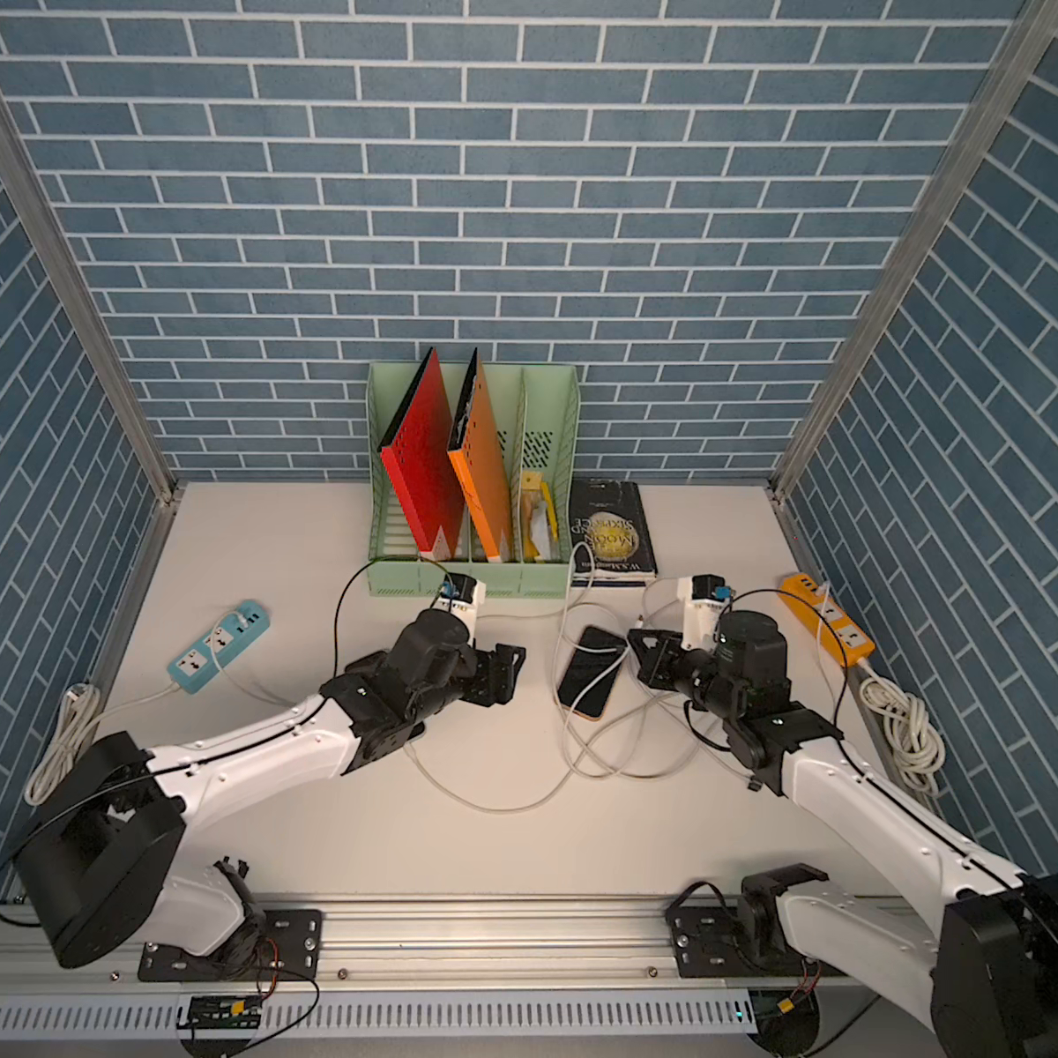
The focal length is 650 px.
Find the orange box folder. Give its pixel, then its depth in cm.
(475, 450), 91.1 cm
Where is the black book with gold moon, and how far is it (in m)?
(607, 517), 1.152 m
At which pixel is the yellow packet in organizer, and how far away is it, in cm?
(539, 521), 111.9 cm
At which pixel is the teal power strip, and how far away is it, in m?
(194, 666), 0.955 m
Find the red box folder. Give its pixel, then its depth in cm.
(420, 458), 86.0 cm
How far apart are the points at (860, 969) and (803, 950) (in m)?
0.08
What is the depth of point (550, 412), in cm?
107.7
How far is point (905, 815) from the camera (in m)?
0.50
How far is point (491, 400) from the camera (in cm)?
106.7
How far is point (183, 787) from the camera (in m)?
0.46
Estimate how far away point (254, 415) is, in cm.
115.4
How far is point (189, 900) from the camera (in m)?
0.55
